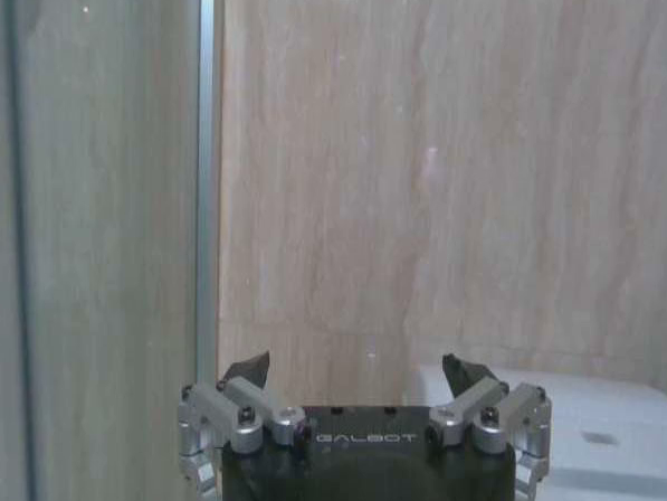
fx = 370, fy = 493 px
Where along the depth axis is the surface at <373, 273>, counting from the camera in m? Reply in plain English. Maybe 0.705 meters.
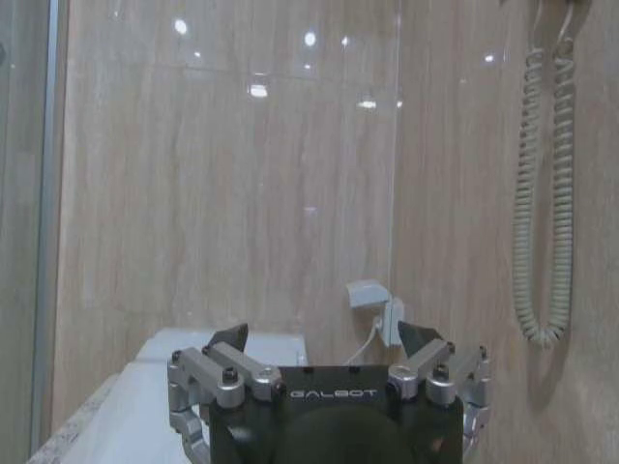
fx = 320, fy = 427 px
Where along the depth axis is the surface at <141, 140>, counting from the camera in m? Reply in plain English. Maybe 0.797 meters.
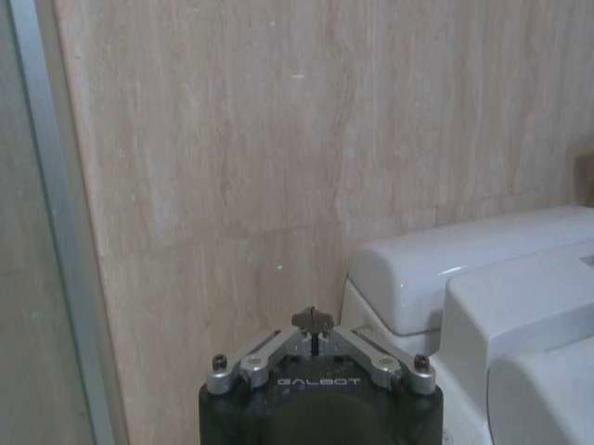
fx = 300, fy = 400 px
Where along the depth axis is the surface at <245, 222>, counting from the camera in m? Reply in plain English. Maybe 0.474 meters.
